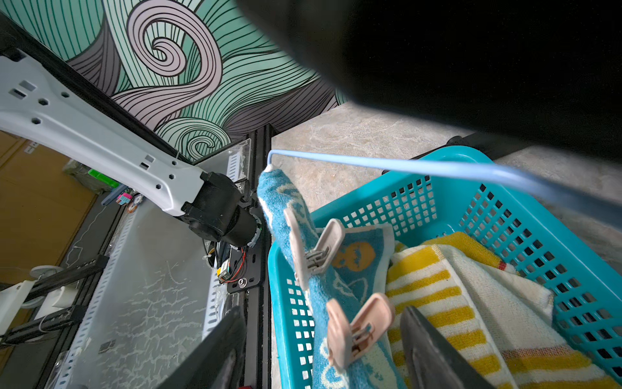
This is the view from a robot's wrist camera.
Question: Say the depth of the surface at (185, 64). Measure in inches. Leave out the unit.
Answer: 18.5

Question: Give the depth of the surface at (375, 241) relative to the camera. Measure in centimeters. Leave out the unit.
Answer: 26.1

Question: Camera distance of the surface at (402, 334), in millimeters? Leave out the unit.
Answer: 93

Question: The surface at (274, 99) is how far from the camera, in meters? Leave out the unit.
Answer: 0.559

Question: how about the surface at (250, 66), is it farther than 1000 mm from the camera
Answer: No.

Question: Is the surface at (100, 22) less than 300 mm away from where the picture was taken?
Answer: No.

